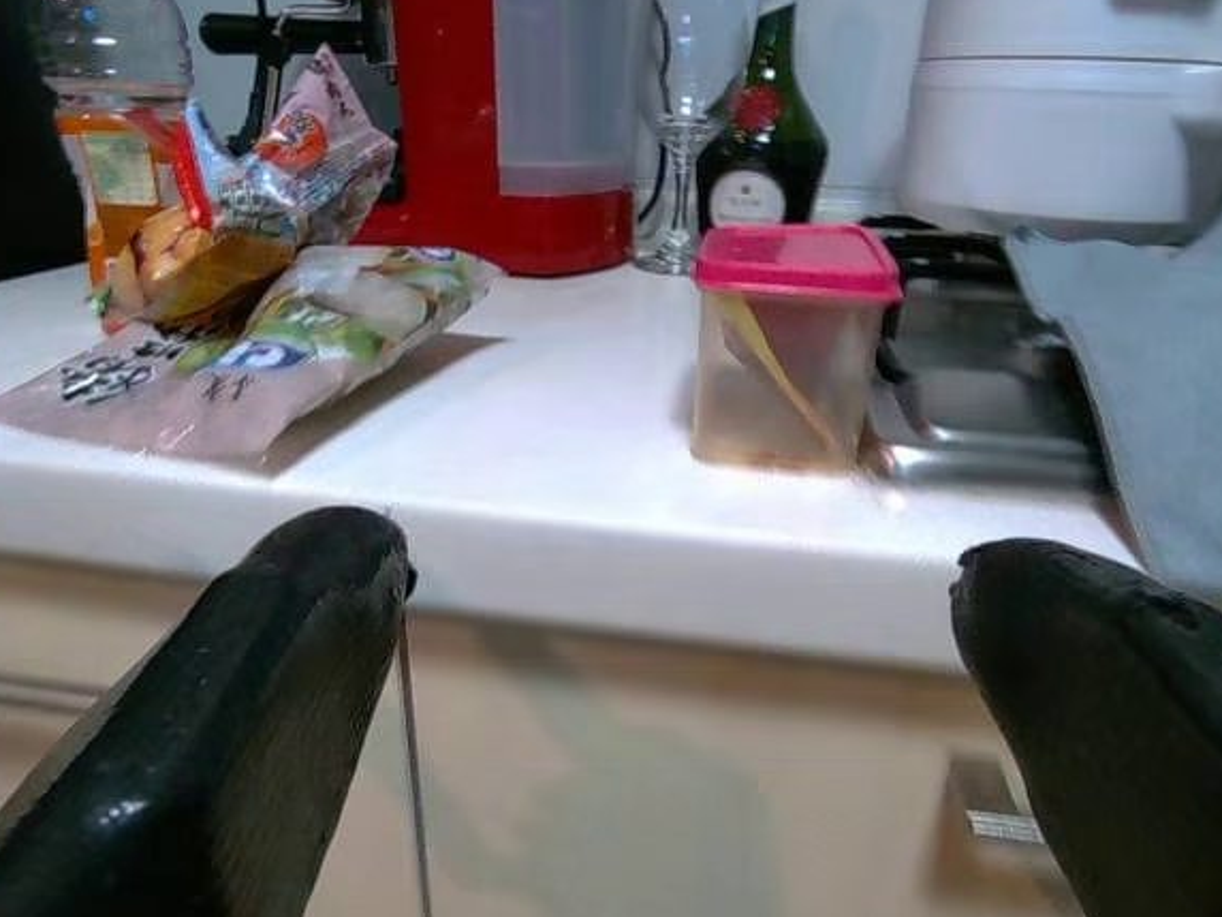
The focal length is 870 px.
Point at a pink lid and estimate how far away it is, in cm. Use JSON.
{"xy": [797, 259], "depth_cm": 27.5}
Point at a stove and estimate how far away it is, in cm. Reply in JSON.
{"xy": [985, 411], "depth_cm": 29.8}
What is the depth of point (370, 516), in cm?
9.8
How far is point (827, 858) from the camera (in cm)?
30.1
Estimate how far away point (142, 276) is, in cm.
32.3
